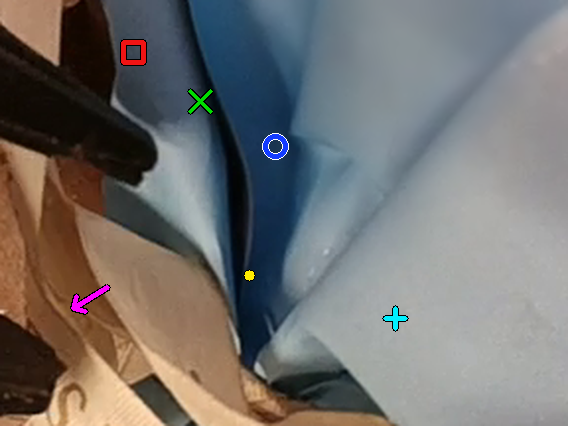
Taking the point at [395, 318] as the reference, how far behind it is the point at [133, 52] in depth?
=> I'd say 4.2 centimetres.
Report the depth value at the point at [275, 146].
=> It's about 12.1 centimetres away.
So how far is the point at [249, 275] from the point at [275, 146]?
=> Around 2.3 centimetres.
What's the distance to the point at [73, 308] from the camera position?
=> Depth: 11.0 centimetres.
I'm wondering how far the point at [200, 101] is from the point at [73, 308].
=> Close to 4.2 centimetres.
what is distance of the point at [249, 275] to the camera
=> I'd estimate 11.9 centimetres.
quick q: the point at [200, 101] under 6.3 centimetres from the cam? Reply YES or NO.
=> NO.
